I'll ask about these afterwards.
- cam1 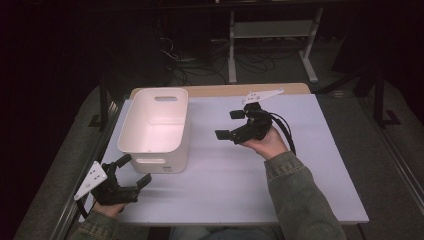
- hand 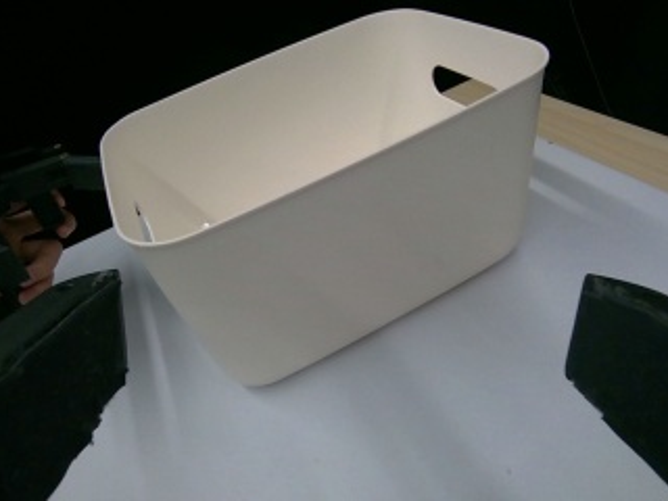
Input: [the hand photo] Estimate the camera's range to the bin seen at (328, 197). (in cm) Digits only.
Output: 22.1
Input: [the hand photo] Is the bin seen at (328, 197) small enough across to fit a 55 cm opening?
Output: yes
